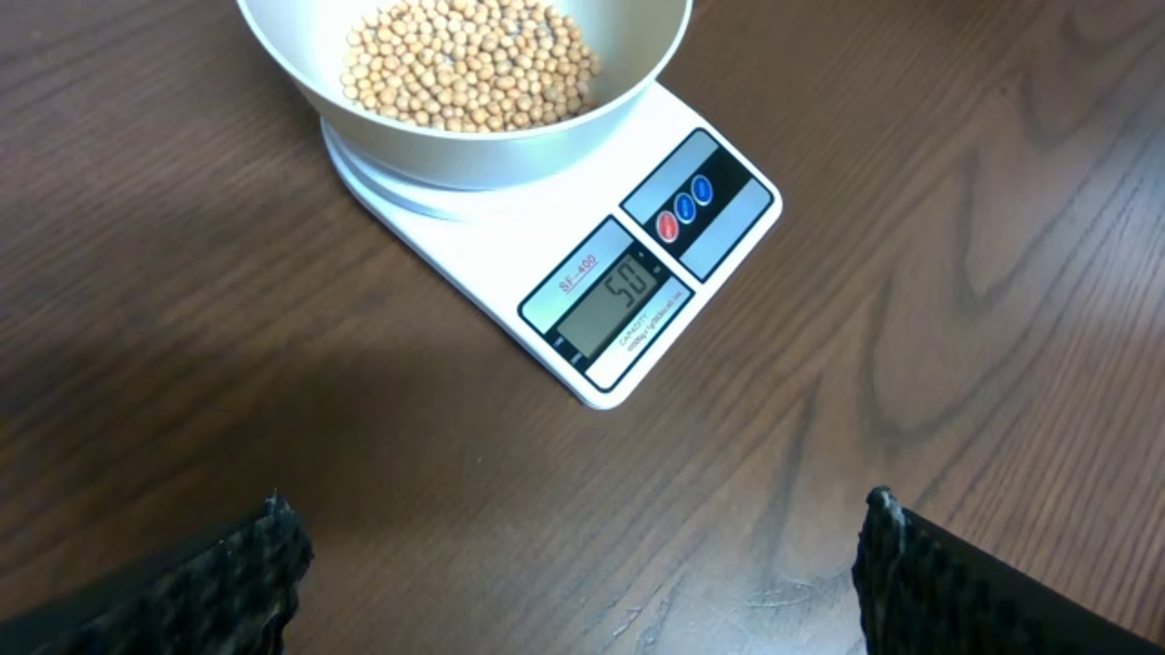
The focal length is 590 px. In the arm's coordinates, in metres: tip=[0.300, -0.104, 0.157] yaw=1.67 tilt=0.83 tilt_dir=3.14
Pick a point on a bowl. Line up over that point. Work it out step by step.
Bowl: pixel (632, 28)
Spot straight below the gripper: (537, 549)
Error right in the image ≈ 0.028 m
Error up in the image ≈ 0.212 m
Image right, in the arm's axes = (cos(yaw), sin(yaw)) = (cos(1.67), sin(1.67)) = (-0.099, 0.995)
Image up, in the arm's axes = (-sin(yaw), cos(yaw)) = (-0.995, -0.099)
Move = error right · image right + error up · image up = 0.028 · (-0.099, 0.995) + 0.212 · (-0.995, -0.099) = (-0.214, 0.007) m
Target = tip + move = (0.300, -0.104) + (-0.214, 0.007) = (0.086, -0.097) m
Length of the move = √((-0.214)² + 0.007²) = 0.214 m
Lined up already (within 0.02 m)? 0.214 ≥ 0.02, so no
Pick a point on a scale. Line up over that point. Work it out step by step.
Scale: pixel (592, 253)
Spot straight below the gripper: (537, 549)
Error right in the image ≈ 0.019 m
Error up in the image ≈ 0.129 m
Image right, in the arm's axes = (cos(yaw), sin(yaw)) = (cos(1.67), sin(1.67)) = (-0.099, 0.995)
Image up, in the arm's axes = (-sin(yaw), cos(yaw)) = (-0.995, -0.099)
Move = error right · image right + error up · image up = 0.019 · (-0.099, 0.995) + 0.129 · (-0.995, -0.099) = (-0.130, 0.006) m
Target = tip + move = (0.300, -0.104) + (-0.130, 0.006) = (0.170, -0.098) m
Length of the move = √((-0.130)² + 0.006²) = 0.130 m
Lined up already (within 0.02 m)? 0.130 ≥ 0.02, so no
